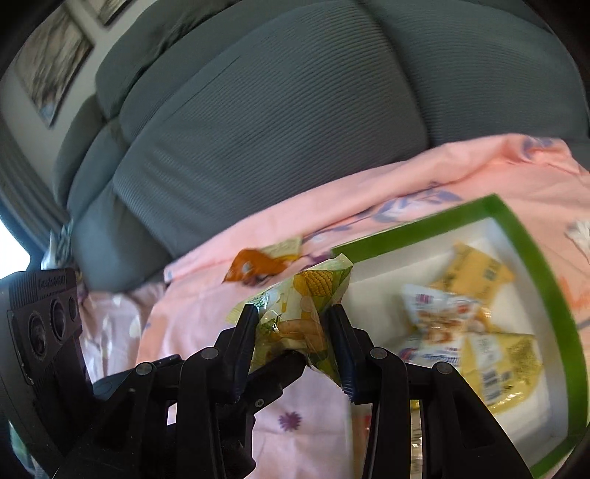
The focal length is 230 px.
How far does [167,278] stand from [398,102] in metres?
0.664

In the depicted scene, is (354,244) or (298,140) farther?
(298,140)

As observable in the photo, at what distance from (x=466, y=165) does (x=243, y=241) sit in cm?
41.2

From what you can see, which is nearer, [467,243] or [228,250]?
[467,243]

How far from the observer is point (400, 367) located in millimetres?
69

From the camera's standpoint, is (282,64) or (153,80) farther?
(153,80)

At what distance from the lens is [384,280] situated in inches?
9.99

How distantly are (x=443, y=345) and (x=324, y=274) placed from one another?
11.6 centimetres

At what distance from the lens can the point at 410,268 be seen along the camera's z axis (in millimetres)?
243

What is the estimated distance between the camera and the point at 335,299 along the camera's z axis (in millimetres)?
121

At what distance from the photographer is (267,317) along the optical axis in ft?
0.357

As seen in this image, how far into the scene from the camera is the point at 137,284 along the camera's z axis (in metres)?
0.602

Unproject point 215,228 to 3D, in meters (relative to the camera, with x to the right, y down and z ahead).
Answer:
(-0.161, -0.049, 0.449)

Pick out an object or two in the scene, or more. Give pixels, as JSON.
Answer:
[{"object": "box", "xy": [531, 254]}]

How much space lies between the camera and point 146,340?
15.60 inches

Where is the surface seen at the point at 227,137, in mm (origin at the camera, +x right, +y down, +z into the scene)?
(-111, -194, 339)

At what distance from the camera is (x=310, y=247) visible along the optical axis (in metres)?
0.352

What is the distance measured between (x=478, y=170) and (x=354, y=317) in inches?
12.51
